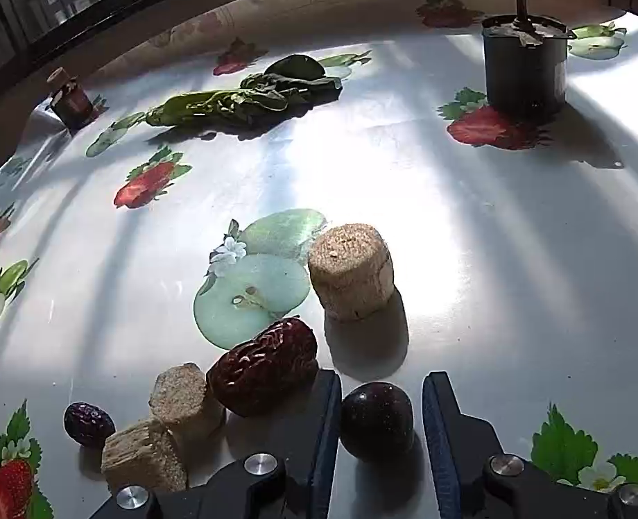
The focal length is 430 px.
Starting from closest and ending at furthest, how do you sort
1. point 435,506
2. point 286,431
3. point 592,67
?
point 286,431 → point 435,506 → point 592,67

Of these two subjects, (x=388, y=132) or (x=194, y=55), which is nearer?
(x=388, y=132)

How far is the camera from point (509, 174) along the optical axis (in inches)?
8.37

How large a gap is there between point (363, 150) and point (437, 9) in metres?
0.306

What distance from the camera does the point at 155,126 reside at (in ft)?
1.384

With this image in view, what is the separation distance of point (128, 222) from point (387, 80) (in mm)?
236

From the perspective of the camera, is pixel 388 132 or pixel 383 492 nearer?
pixel 383 492

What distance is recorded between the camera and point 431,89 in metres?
0.305

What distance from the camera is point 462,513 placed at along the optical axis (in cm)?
6.4

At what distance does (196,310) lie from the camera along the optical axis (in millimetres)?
207

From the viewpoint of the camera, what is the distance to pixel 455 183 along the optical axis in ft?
0.717

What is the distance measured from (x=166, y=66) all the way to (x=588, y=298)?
0.618 meters

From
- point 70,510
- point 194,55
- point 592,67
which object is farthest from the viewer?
point 194,55

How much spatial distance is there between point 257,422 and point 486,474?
103 millimetres

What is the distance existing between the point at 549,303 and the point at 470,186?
0.085 m

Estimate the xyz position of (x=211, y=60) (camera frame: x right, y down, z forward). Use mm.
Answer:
(-156, -274, 532)

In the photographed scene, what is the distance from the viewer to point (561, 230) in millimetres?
175

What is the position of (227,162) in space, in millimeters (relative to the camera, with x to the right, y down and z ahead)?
(-69, -72, 306)

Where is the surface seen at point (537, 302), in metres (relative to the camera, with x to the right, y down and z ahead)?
(0.087, 0.017, 0.154)

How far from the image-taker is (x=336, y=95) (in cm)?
33.8

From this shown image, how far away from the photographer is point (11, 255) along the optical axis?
337 millimetres

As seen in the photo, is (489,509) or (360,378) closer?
(489,509)

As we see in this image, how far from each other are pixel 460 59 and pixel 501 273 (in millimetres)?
257
